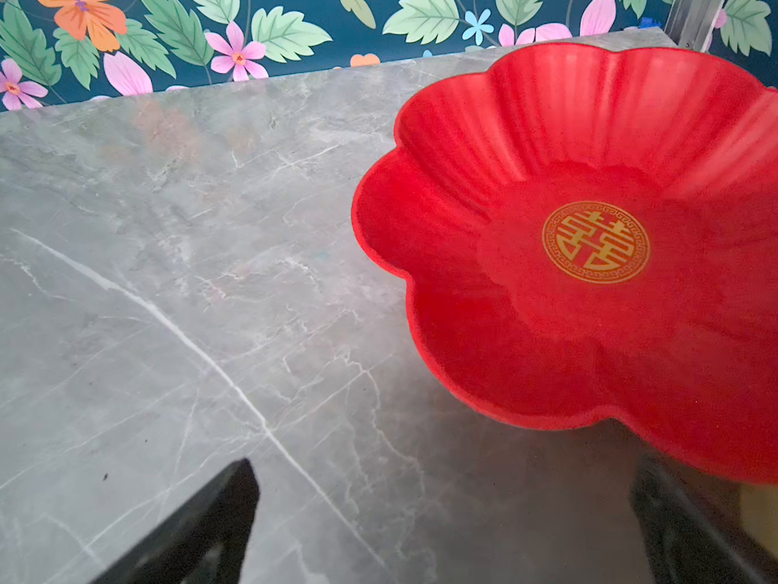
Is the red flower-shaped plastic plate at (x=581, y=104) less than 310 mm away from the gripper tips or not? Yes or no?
yes
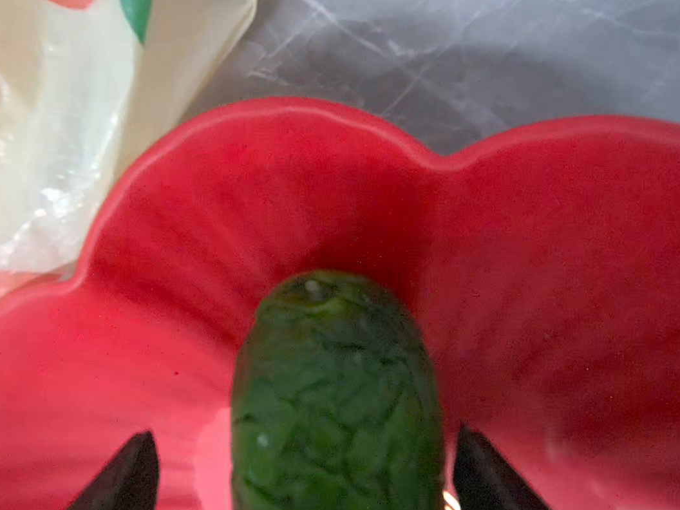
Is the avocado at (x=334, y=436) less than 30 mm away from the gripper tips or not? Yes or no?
yes
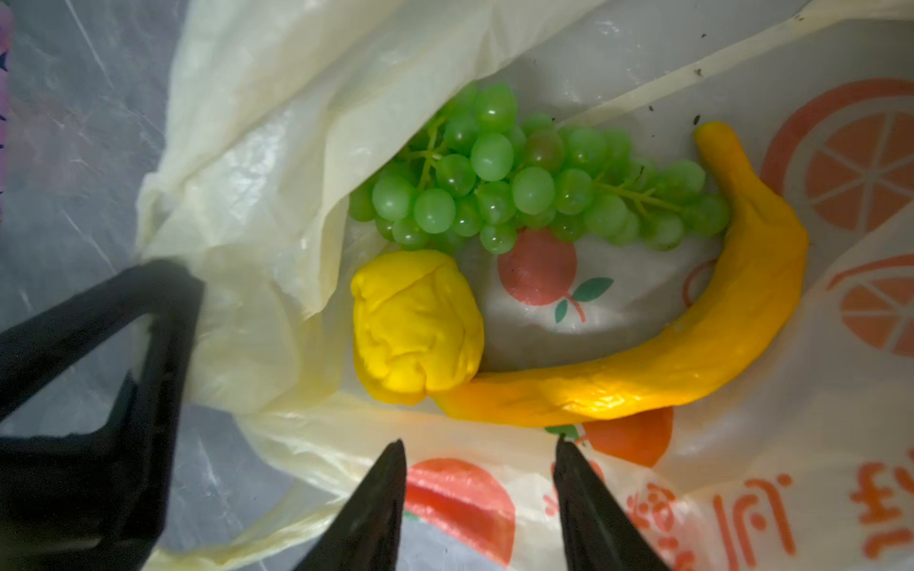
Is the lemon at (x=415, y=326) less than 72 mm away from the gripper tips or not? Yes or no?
yes
